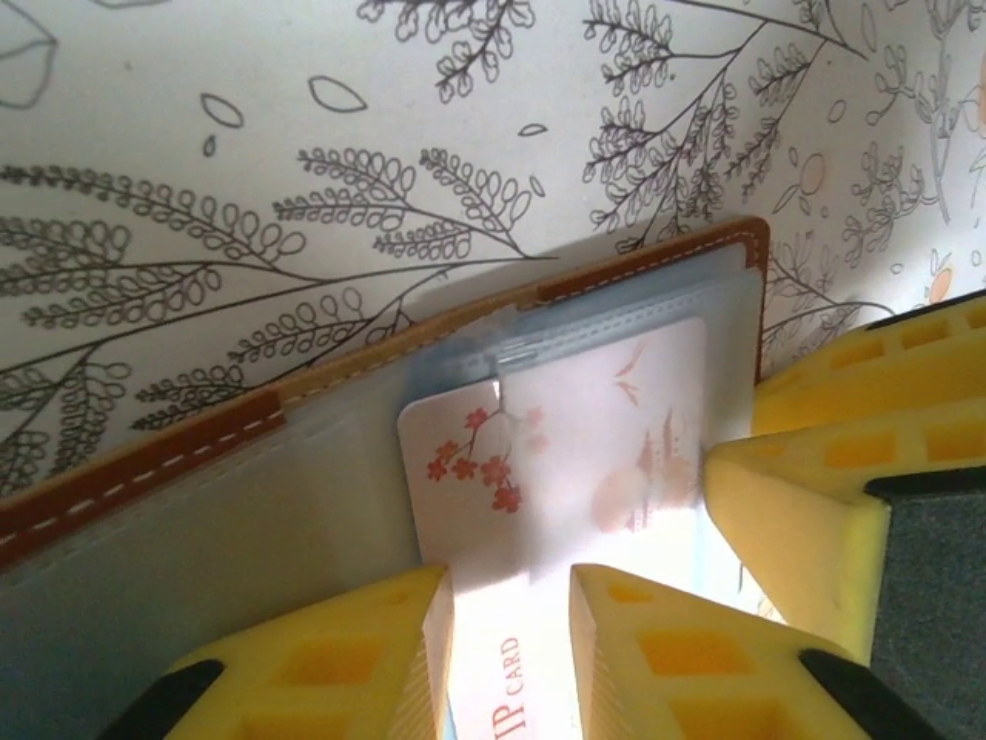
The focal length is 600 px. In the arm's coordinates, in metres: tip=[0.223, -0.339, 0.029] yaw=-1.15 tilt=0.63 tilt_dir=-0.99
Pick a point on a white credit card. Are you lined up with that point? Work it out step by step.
White credit card: at (570, 446)
Where the gripper would land if lowered vertically: (497, 579)
Offset right in the picture ≈ 0.014 m
Offset up in the picture ≈ 0.019 m
Picture right, in the arm's axes = (cos(yaw), sin(yaw)) = (cos(-1.15), sin(-1.15)) = (0.408, -0.913)
Picture up, in the arm's axes = (-sin(yaw), cos(yaw)) = (0.913, 0.408)
Move = offset right · picture right + offset up · picture up = 0.014 · (0.408, -0.913) + 0.019 · (0.913, 0.408) = (0.023, -0.005) m
Target = tip + move = (0.223, -0.339) + (0.023, -0.005) = (0.246, -0.344) m
Distance to move = √(0.023² + (-0.005)²) = 0.024 m
Lined up (within 0.02 m)? 0.024 ≥ 0.02, so no
